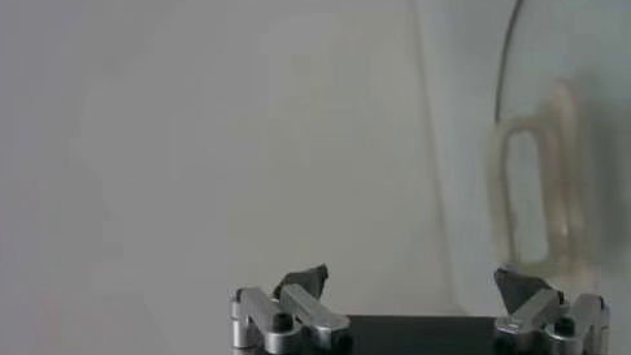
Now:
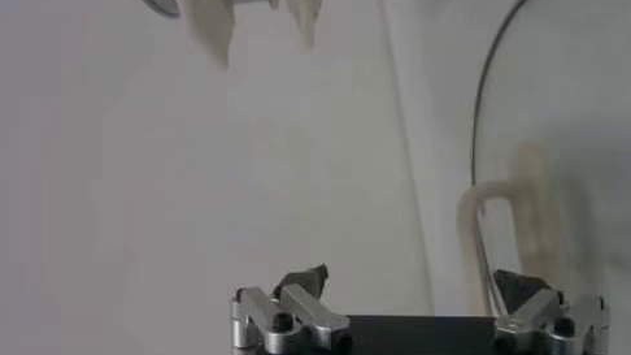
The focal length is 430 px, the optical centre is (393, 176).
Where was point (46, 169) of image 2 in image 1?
[84, 97]
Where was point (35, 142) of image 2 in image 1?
[73, 71]
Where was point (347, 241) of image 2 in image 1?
[366, 173]
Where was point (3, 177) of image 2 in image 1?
[45, 104]
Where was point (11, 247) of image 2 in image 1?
[55, 170]
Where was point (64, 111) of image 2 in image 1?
[98, 41]
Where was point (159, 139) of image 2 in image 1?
[188, 71]
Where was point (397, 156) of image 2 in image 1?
[417, 92]
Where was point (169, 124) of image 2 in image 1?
[197, 56]
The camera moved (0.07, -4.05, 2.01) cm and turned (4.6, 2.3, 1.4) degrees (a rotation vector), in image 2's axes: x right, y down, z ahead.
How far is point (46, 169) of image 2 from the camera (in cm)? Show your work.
Same point in image 1: (84, 97)
Lens distortion: small
Corrected for the turn = (84, 97) rotated by (-4.6, -2.3, -1.4) degrees = (59, 138)
Shift in y = 138 − 169 = -31 px
Pixels from centre = 138 − 176 = -38 px
Depth = (focal length × move down − pixels from centre × move ahead) ÷ shift = (430 × (-4.05) − (-38) × 2.01) ÷ (-31) = (-1741.5 − (-76.38)) ÷ (-31) = -1665.12 ÷ (-31) = 53.7 cm
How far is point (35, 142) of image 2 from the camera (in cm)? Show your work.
Same point in image 1: (73, 71)
Lens distortion: small
Corrected for the turn = (73, 71) rotated by (-4.6, -2.3, -1.4) degrees = (49, 112)
Shift in y = 112 − 142 = -30 px
Pixels from centre = 112 − 176 = -64 px
Depth = (focal length × move down − pixels from centre × move ahead) ÷ shift = (430 × (-4.05) − (-64) × 2.01) ÷ (-30) = (-1741.5 − (-128.64)) ÷ (-30) = -1612.86 ÷ (-30) = 53.8 cm
